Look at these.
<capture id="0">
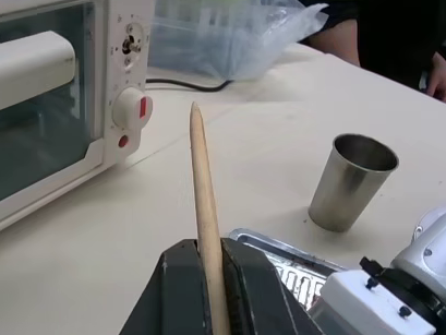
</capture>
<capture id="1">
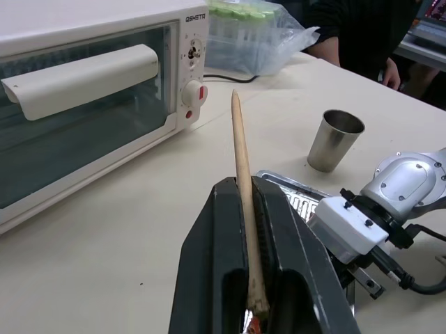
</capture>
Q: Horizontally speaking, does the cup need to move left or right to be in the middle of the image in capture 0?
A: Left
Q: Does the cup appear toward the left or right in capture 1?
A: Right
